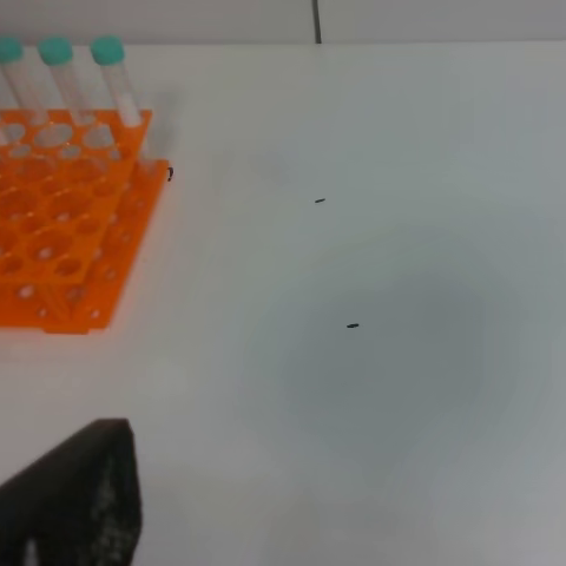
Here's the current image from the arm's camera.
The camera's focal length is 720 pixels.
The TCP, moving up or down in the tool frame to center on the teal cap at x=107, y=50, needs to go 3 centimeters up.
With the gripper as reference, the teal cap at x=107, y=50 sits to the left.
